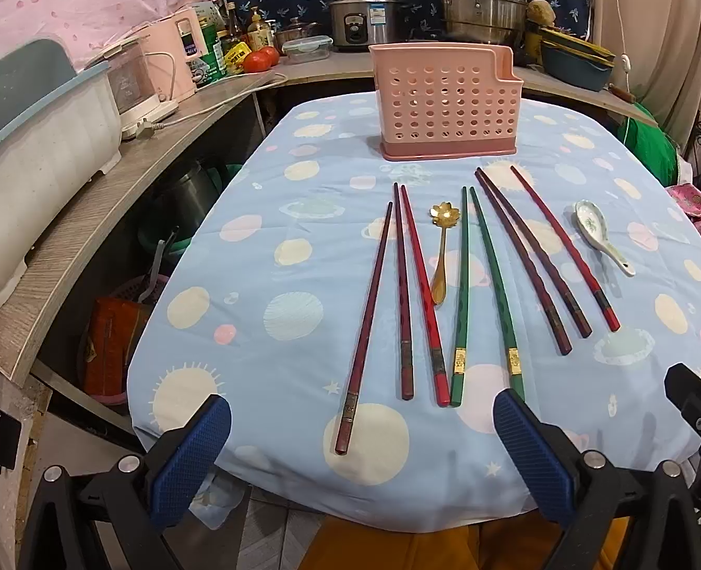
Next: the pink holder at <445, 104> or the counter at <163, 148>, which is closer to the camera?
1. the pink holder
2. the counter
1
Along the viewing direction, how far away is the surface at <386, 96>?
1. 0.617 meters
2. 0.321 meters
2
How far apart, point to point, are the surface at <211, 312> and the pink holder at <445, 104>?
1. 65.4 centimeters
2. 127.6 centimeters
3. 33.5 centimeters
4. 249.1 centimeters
3
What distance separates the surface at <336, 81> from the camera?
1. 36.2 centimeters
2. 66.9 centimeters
2
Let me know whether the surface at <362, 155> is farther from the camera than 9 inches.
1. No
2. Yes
2
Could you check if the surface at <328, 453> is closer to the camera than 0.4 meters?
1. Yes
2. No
1
